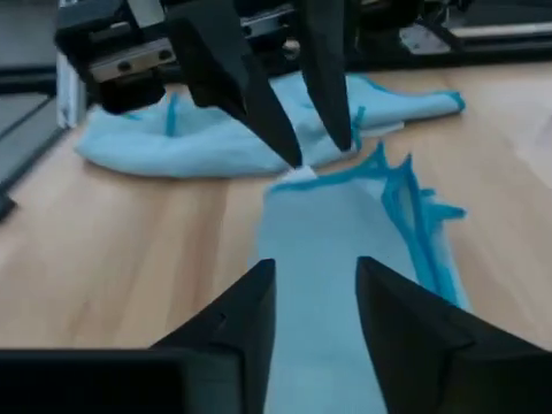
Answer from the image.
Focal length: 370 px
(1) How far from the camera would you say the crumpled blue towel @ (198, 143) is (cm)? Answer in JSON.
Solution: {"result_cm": 32.2}
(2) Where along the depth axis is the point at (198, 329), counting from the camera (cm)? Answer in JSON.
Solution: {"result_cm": 6.4}
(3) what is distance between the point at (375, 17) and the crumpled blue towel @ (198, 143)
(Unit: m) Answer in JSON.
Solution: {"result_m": 0.175}
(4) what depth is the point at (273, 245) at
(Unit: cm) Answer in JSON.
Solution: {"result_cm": 23.6}
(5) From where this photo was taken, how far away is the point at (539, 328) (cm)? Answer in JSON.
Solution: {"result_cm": 17.9}
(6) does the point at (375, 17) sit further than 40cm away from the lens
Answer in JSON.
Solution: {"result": false}
